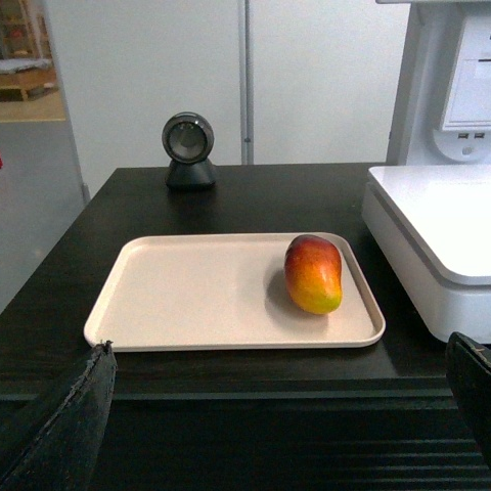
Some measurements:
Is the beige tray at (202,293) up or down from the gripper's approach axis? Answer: down
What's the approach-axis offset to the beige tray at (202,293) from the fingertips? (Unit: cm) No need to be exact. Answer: 32
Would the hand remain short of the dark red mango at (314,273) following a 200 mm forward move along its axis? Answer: yes
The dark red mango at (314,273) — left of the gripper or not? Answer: no
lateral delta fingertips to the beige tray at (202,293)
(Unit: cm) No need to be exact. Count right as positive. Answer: -5
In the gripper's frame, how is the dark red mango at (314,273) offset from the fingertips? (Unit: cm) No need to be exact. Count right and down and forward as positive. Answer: 7, 16, 28
